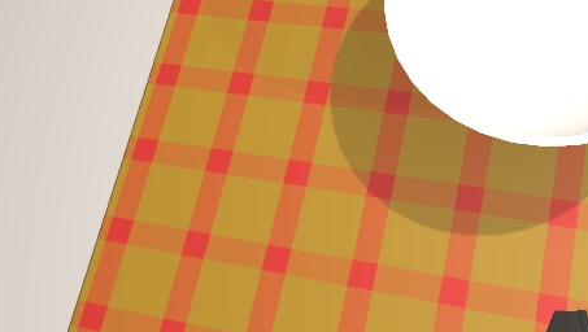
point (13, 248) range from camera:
138.2 cm
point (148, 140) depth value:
29.7 cm
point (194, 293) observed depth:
27.3 cm
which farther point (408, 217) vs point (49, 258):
point (49, 258)
